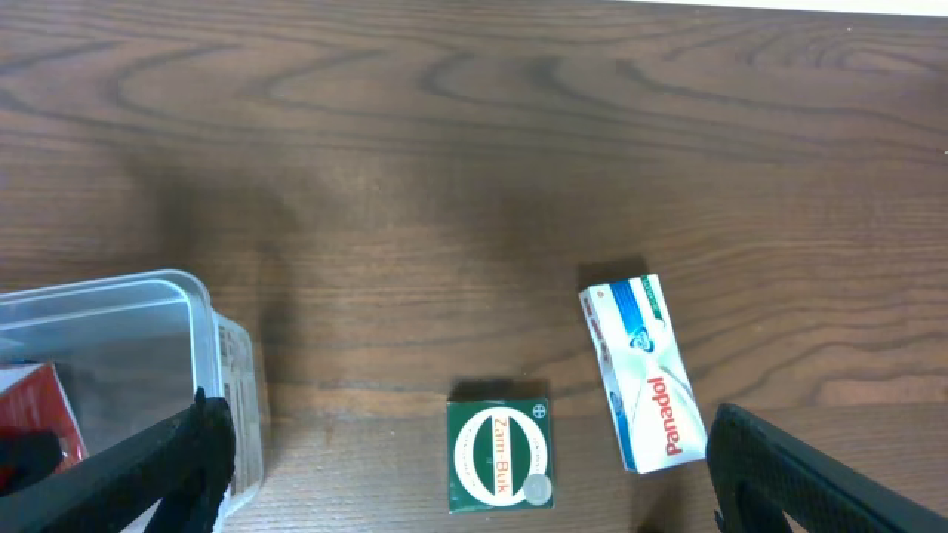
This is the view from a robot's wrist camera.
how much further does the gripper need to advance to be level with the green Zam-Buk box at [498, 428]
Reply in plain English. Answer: 15.1 cm forward.
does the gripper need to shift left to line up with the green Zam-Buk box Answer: no
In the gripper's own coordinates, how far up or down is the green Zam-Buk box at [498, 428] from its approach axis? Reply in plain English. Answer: Shift 14.0 cm down.
